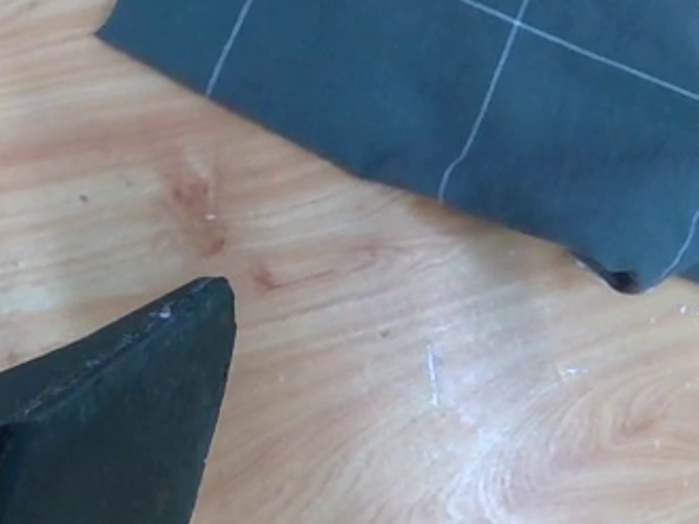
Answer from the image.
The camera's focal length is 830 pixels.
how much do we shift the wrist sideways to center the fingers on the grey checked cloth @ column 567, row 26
2.9 cm right
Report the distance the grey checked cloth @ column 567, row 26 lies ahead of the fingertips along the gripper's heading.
~14.6 cm
